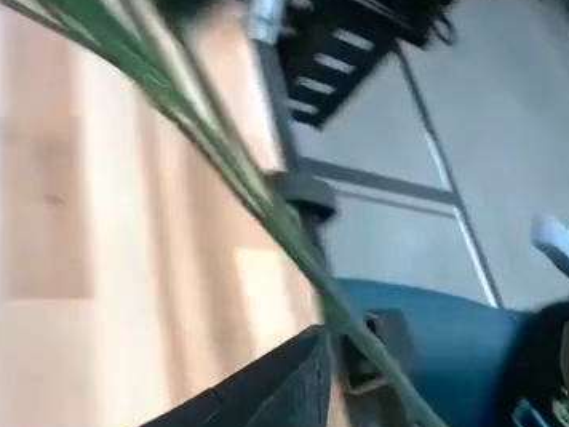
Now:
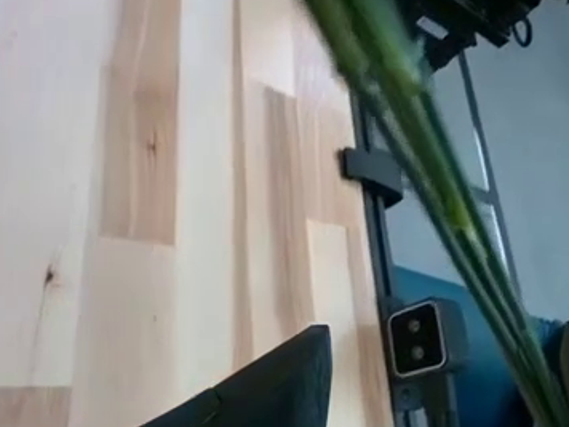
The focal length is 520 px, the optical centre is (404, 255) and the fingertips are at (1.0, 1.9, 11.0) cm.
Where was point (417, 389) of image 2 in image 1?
[375, 404]
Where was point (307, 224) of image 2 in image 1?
[237, 253]
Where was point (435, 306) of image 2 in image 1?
[376, 318]
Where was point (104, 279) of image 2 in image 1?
[15, 341]
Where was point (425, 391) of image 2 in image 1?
[382, 404]
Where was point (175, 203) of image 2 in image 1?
[87, 254]
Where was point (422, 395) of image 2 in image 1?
[380, 409]
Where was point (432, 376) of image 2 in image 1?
[385, 389]
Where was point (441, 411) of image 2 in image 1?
[399, 423]
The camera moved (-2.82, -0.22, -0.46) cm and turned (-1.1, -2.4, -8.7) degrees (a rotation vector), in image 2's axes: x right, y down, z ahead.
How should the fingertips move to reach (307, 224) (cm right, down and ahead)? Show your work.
In image 1: (237, 253)
Lens distortion: small
Without the rotation = (237, 253) rotated by (1.1, 2.4, 8.7) degrees = (263, 220)
Shift in x = 263 − 307 = -44 px
Pixels from centre = 263 − 404 = -141 px
Depth = (focal length × move right − pixels from centre × move ahead) ÷ shift = (520 × (-2.82) − (-141) × (-0.46)) ÷ (-44) = (-1466.4 − 64.86) ÷ (-44) = -1531.26 ÷ (-44) = 34.8 cm
Right of the camera = (x − centre x) × depth ÷ focal length = (307 − 404) × 34.8 ÷ 520 = -6.5 cm
Down from the camera = (y − centre y) × depth ÷ focal length = (224 − 255) × 34.8 ÷ 520 = -2.1 cm
From the fingertips = (right, down, depth) − fingertips = (-6.5, -2.1, 34.8) − (1.0, 1.9, 11.0) = (-7.5, -4.0, 23.8) cm
Between the fingers? no
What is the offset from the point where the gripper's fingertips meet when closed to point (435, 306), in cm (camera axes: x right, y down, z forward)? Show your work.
In image 1: (376, 318)
Lens distortion: small
Without the rotation = (376, 318) rotated by (1.1, 2.4, 8.7) degrees = (389, 305)
Shift in x = 389 − 435 = -46 px
Pixels from centre = 389 − 404 = -15 px
Depth = (focal length × move right − pixels from centre × move ahead) ÷ shift = (520 × (-2.82) − (-15) × (-0.46)) ÷ (-46) = (-1466.4 − 6.9) ÷ (-46) = -1473.3 ÷ (-46) = 32.0 cm
Right of the camera = (x − centre x) × depth ÷ focal length = (435 − 404) × 32.0 ÷ 520 = 1.9 cm
Down from the camera = (y − centre y) × depth ÷ focal length = (306 − 255) × 32.0 ÷ 520 = 3.1 cm
From the fingertips = (right, down, depth) − fingertips = (1.9, 3.1, 32.0) − (1.0, 1.9, 11.0) = (0.9, 1.2, 21.0) cm
Between the fingers? no
